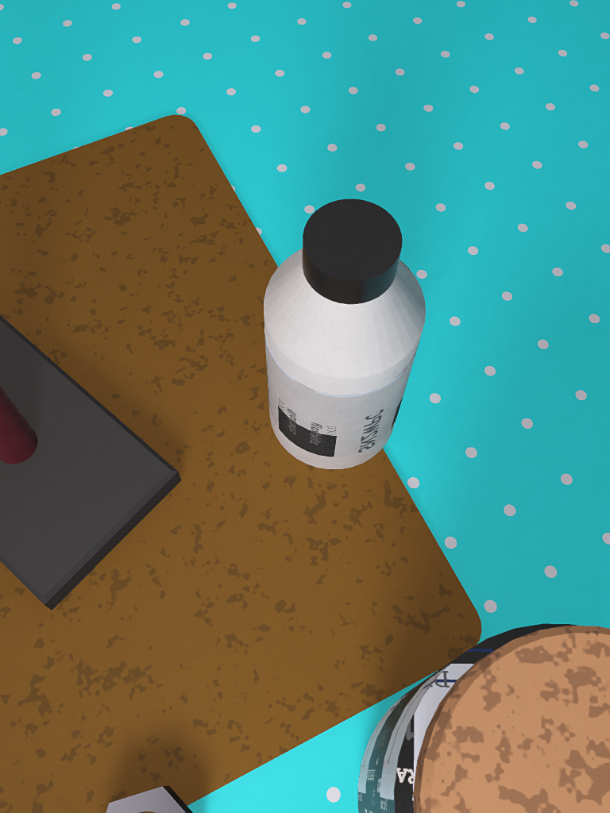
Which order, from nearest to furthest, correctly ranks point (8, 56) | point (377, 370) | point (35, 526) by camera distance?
point (377, 370), point (35, 526), point (8, 56)

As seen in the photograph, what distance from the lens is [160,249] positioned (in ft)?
1.281

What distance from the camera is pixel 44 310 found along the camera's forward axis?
375mm

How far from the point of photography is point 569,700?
17.9 cm

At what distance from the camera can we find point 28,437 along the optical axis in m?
0.321

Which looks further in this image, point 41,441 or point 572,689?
point 41,441

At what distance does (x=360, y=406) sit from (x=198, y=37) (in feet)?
0.909

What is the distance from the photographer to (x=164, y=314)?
14.78 inches

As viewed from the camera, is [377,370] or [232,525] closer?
[377,370]

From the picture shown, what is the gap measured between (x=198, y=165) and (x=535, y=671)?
1.026ft

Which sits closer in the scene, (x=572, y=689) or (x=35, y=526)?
(x=572, y=689)

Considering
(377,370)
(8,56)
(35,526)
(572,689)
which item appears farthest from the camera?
(8,56)

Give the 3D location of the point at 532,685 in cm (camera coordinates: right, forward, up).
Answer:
(5.1, 18.0, -6.2)

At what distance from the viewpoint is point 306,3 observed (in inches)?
18.36

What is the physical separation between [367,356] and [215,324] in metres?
0.129

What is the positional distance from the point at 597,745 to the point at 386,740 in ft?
0.244

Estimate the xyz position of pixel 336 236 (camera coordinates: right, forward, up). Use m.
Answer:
(0.009, 0.243, 0.051)

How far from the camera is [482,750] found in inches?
6.88

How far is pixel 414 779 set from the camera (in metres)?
0.187

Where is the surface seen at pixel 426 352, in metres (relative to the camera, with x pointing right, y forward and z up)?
(0.056, 0.372, 0.025)

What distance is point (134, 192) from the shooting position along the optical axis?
15.93 inches

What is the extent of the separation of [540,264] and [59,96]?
0.268 metres

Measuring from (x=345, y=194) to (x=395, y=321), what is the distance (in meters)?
0.169
